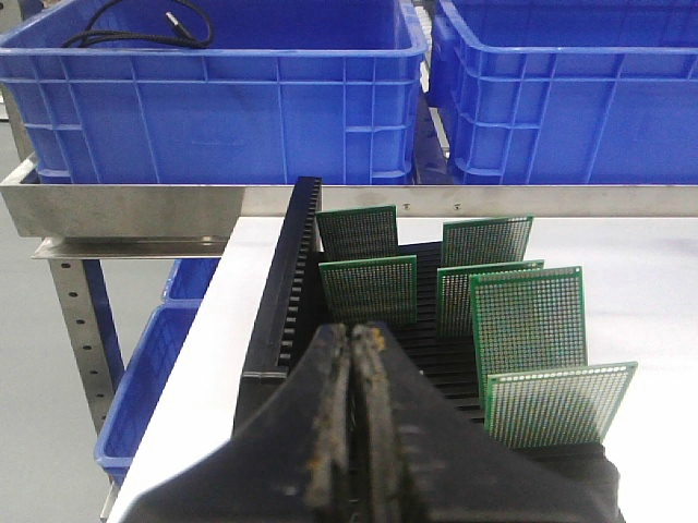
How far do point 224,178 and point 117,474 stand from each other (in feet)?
1.53

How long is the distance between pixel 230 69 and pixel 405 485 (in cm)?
50.1

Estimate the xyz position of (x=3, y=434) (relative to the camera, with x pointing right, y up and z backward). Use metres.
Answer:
(-0.822, -0.468, -1.278)

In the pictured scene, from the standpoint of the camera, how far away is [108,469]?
74.6 cm

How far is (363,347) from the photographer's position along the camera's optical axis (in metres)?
0.11

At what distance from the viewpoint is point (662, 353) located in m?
0.39

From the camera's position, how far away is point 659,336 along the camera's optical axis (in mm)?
410

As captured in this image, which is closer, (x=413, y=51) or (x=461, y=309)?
(x=461, y=309)

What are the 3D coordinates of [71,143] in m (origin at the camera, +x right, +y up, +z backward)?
(-0.289, 0.098, -0.561)

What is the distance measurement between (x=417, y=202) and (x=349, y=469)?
0.52 meters

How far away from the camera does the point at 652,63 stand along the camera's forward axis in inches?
20.29

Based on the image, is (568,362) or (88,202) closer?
(568,362)

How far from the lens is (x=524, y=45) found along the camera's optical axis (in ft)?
2.63

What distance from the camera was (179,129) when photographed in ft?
1.81

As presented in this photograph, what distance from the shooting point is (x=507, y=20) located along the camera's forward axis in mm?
784

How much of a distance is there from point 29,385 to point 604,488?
154.0 cm

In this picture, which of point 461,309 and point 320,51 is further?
point 320,51

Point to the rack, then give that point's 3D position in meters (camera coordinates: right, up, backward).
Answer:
(286,289), at (-0.035, -0.029, -0.294)
